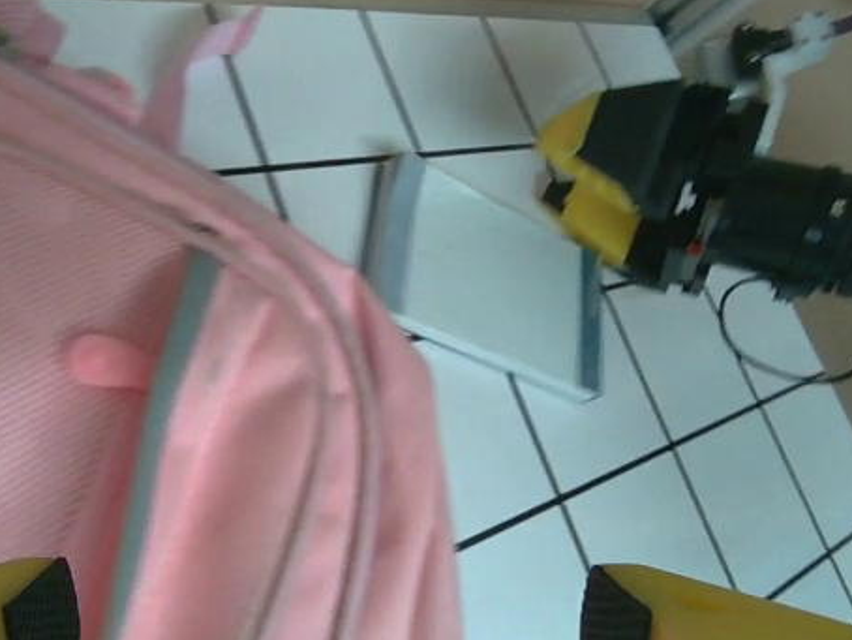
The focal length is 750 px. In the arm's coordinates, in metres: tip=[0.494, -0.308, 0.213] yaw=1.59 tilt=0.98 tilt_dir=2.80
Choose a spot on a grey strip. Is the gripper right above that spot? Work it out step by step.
Grey strip: at (201, 278)
Going straight down, the gripper lands at: (100, 632)
Offset right in the picture ≈ 0.015 m
Offset up in the picture ≈ 0.101 m
Picture right, in the arm's axes = (cos(yaw), sin(yaw)) = (cos(1.59), sin(1.59)) = (-0.019, 1.000)
Picture up, in the arm's axes = (-sin(yaw), cos(yaw)) = (-1.000, -0.019)
Move = offset right × picture right + offset up × picture up = 0.015 × (-0.019, 1.000) + 0.101 × (-1.000, -0.019) = (-0.101, 0.013) m
Target = tip + move = (0.494, -0.308) + (-0.101, 0.013) = (0.393, -0.295) m
Distance to move = √((-0.101)² + 0.013²) = 0.102 m
Lined up (within 0.02 m)? 0.102 ≥ 0.02, so no
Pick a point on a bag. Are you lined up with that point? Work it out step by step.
Bag: at (14, 333)
Going straight down, the gripper lands at: (100, 632)
Offset right in the picture ≈ -0.033 m
Offset up in the picture ≈ 0.084 m
Picture right, in the arm's axes = (cos(yaw), sin(yaw)) = (cos(1.59), sin(1.59)) = (-0.019, 1.000)
Picture up, in the arm's axes = (-sin(yaw), cos(yaw)) = (-1.000, -0.019)
Move = offset right × picture right + offset up × picture up = -0.033 × (-0.019, 1.000) + 0.084 × (-1.000, -0.019) = (-0.083, -0.035) m
Target = tip + move = (0.494, -0.308) + (-0.083, -0.035) = (0.411, -0.343) m
Distance to move = √((-0.083)² + (-0.035)²) = 0.090 m
Lined up (within 0.02 m)? 0.090 ≥ 0.02, so no
